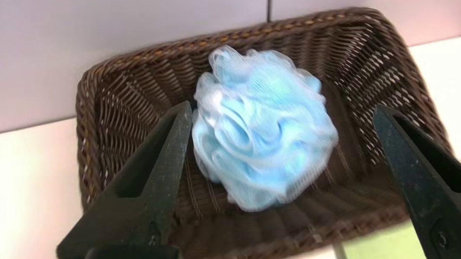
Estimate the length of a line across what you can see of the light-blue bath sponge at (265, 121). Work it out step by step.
Real span ≈ 14.2 cm
Edges: (257, 211), (272, 50)
Span in pixels = √((272 − 257)² + (211 − 50)²) = 162 px
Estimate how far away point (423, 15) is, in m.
0.32
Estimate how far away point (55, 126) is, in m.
0.35
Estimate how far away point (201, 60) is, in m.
0.26
